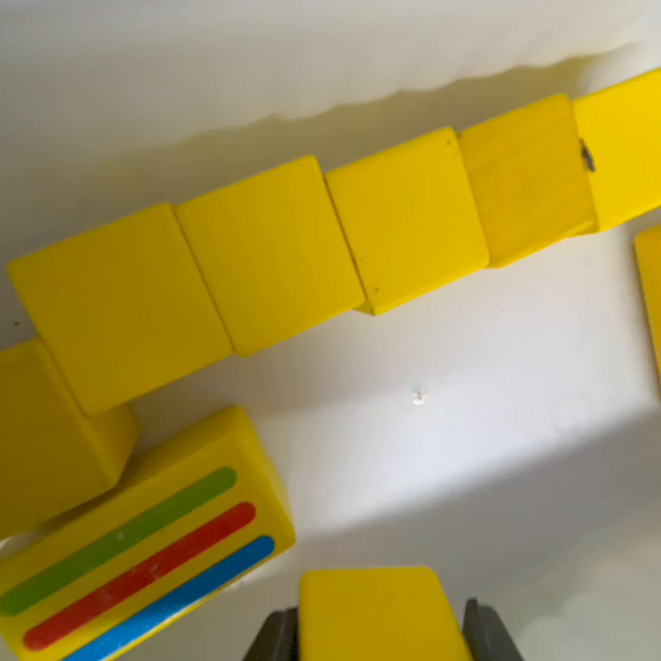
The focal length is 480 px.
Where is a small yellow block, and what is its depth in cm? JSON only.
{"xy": [263, 230], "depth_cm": 9.7}
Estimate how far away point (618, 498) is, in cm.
16.7
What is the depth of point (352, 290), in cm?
10.4
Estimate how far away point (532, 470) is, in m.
0.158
